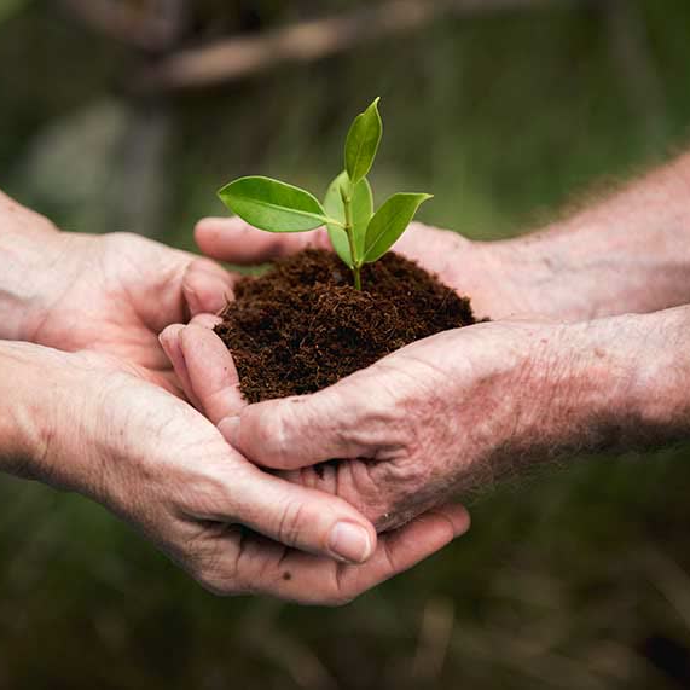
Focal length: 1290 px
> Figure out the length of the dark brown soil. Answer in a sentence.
The real-world length of the dark brown soil comes to approximately 11.6 cm.
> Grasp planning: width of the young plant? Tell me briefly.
The young plant is approximately 9.7 cm in width.
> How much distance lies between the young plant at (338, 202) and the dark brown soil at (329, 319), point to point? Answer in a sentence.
distance from the young plant at (338, 202) to the dark brown soil at (329, 319) is roughly 7.5 cm
